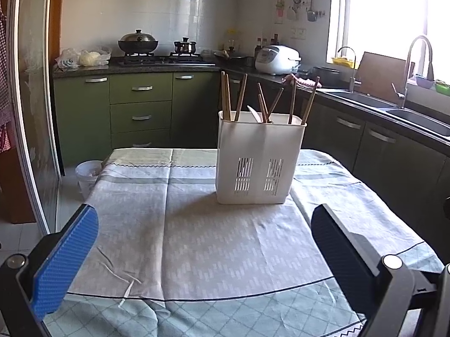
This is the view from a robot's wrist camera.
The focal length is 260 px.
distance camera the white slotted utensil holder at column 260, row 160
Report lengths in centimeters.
41.6 cm.
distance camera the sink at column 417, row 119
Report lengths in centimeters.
98.6 cm.
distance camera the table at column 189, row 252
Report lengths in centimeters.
33.6 cm.
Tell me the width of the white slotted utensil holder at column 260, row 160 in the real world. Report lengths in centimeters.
13.6 cm.
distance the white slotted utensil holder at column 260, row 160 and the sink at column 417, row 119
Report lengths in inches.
45.4 in.
